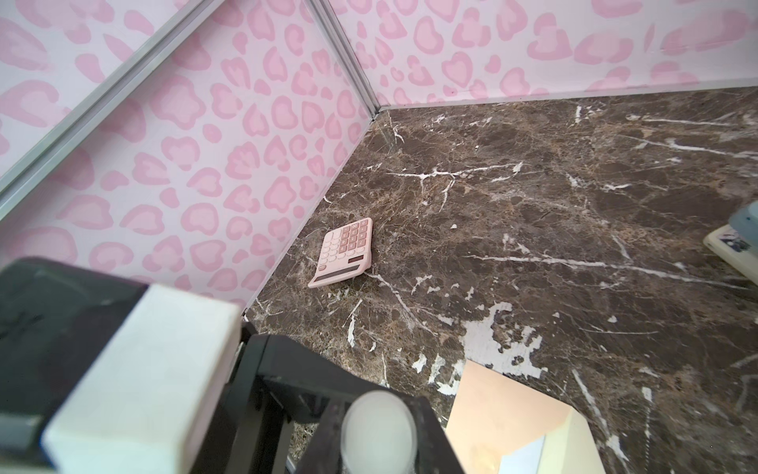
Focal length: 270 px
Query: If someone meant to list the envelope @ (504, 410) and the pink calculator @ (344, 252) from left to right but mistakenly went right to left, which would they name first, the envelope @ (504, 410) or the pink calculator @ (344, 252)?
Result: the envelope
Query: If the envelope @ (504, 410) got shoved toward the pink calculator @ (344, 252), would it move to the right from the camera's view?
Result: no
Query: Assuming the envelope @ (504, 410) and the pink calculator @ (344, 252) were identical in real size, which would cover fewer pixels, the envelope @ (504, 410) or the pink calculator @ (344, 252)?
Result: the pink calculator
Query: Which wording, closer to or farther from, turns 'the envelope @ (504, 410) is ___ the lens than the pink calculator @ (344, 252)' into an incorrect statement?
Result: farther from
